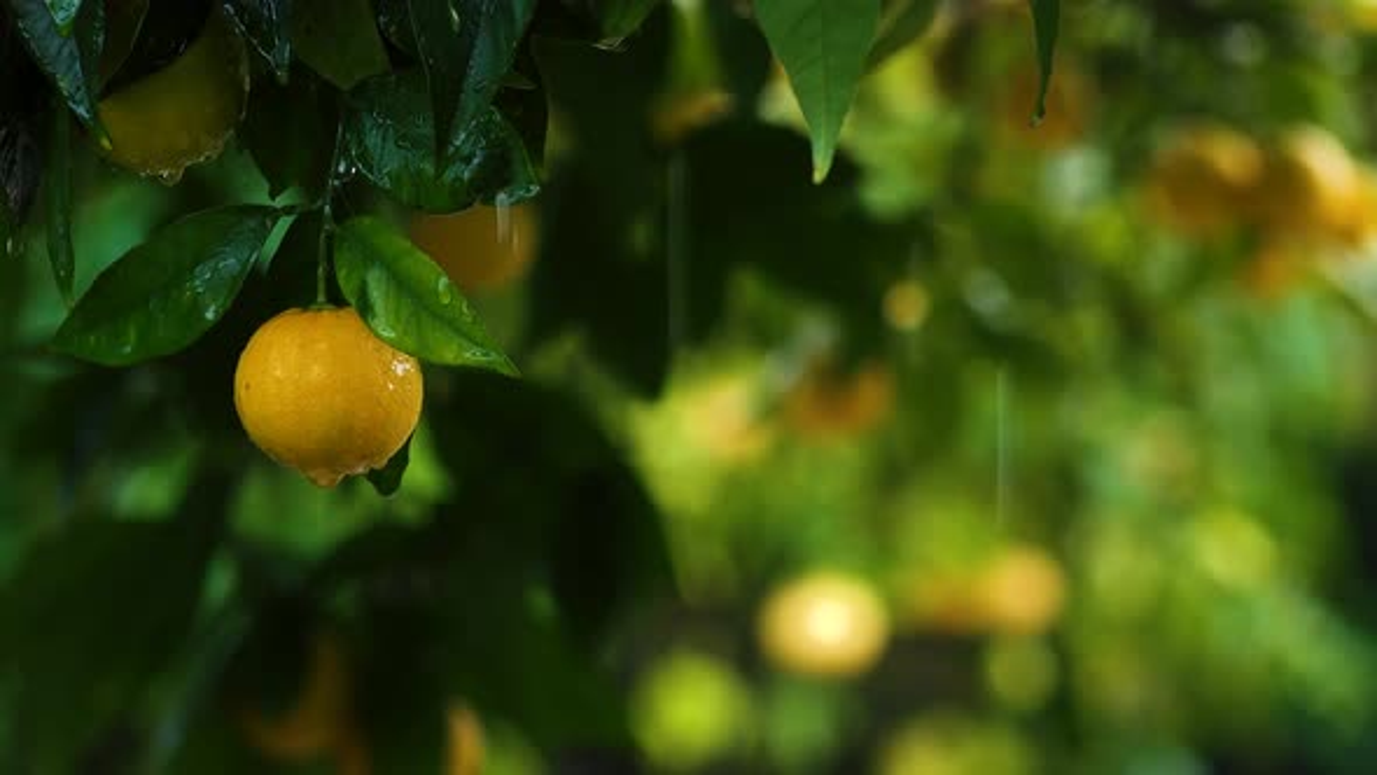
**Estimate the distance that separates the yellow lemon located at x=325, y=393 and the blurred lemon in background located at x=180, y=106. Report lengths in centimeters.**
around 12.3 centimeters

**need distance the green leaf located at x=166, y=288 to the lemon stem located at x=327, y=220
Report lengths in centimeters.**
around 6.2 centimeters

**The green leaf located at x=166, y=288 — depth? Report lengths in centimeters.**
around 106.7 centimeters

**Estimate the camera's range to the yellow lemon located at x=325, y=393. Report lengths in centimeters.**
around 103.7 centimeters

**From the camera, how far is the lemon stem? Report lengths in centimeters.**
around 108.2 centimeters

